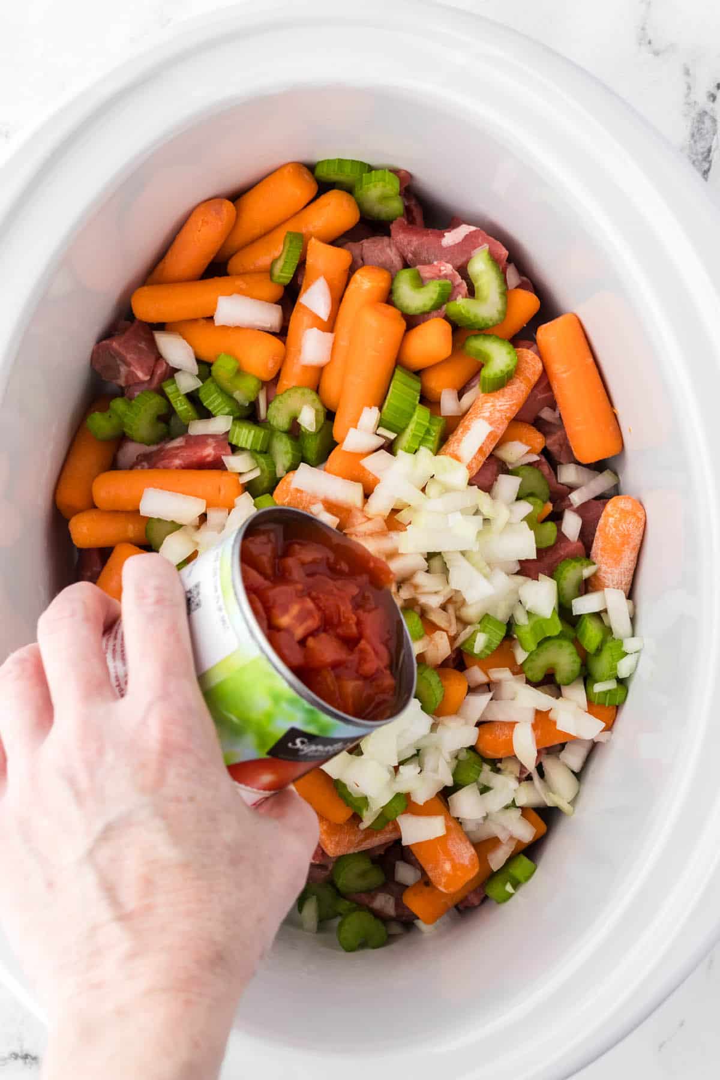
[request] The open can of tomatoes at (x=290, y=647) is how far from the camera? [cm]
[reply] 41.1
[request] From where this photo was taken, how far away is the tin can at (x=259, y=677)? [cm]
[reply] 39.6
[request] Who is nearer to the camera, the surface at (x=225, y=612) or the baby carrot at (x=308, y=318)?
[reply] surface at (x=225, y=612)
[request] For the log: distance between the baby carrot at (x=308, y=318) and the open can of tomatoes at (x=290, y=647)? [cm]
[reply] 20.0
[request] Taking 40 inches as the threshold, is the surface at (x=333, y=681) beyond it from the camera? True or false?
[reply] false
